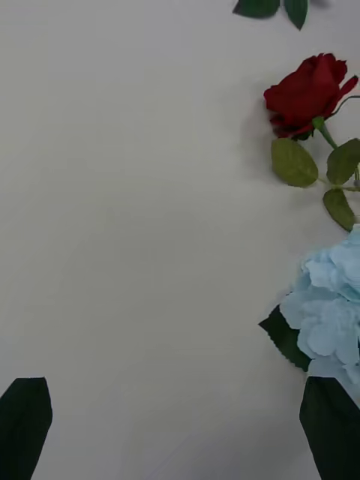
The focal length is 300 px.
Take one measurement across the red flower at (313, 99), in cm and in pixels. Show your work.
Real size ≈ 6.1 cm
Opposite edges: (292, 72), (327, 117)
Size in pixels = √((327 - 292)² + (117 - 72)²) = 57 px
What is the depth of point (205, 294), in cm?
27.4
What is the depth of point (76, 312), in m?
0.25
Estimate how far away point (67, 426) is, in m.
0.23
